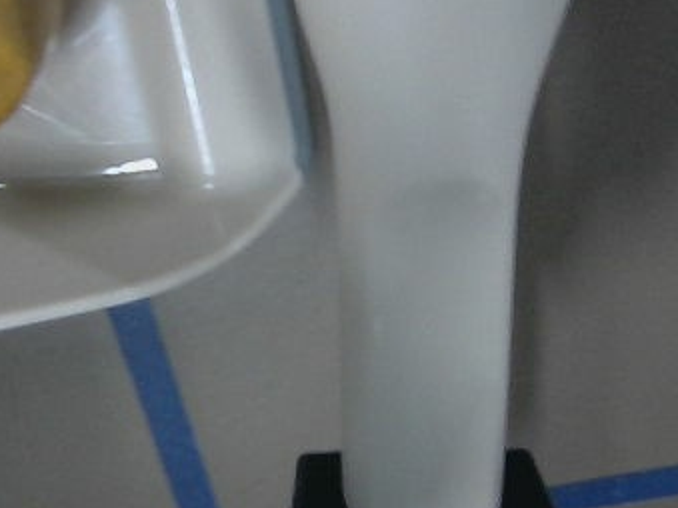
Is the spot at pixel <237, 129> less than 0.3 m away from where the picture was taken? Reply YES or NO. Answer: YES
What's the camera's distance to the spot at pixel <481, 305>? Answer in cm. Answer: ~12.1 cm
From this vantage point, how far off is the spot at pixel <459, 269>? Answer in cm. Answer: ~11.9 cm
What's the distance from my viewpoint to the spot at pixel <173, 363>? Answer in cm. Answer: ~21.6 cm
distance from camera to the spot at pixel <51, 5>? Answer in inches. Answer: ~6.2 in
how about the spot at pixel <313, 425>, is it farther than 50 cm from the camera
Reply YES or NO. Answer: NO
